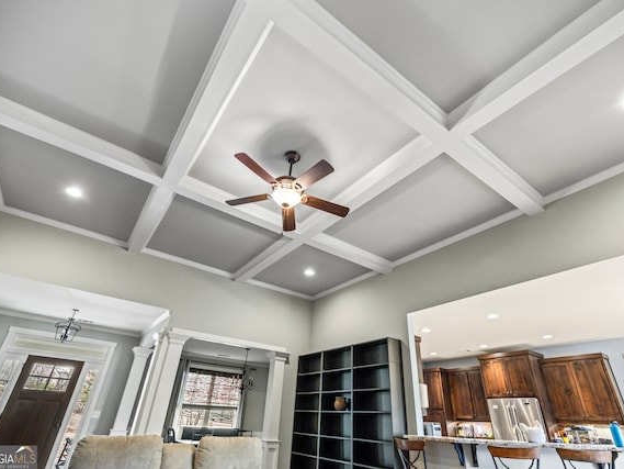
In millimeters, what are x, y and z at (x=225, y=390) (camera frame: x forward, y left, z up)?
(8203, 2089, -3763)

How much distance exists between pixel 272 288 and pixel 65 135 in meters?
3.63

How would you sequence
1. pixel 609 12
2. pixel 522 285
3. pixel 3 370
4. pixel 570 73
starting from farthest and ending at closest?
pixel 3 370
pixel 522 285
pixel 570 73
pixel 609 12

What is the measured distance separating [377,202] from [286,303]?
298 cm

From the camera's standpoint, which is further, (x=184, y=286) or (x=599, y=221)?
(x=184, y=286)

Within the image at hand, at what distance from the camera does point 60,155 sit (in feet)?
10.1

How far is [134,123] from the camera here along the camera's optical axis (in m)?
2.75

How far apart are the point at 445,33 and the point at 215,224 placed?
2.98 meters

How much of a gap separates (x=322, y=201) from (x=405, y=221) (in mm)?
1324

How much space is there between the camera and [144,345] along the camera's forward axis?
643 cm

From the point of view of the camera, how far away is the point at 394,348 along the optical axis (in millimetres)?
4131

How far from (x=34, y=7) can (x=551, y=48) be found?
3062 millimetres

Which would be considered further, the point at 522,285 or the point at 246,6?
the point at 522,285

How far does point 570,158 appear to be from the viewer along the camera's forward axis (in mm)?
2781

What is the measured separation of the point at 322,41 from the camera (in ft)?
6.52

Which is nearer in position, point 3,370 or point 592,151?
point 592,151

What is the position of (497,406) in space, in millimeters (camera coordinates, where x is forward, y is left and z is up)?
(6401, -3548, -3294)

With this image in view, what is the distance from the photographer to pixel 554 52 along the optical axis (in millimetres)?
1962

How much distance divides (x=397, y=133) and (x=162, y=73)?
5.80 ft

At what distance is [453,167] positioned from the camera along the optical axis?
2933mm

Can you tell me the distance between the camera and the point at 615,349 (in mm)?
5791

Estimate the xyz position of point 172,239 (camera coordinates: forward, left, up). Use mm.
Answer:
(4389, 1793, -71)

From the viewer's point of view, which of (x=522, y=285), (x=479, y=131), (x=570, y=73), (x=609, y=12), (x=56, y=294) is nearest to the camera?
(x=609, y=12)
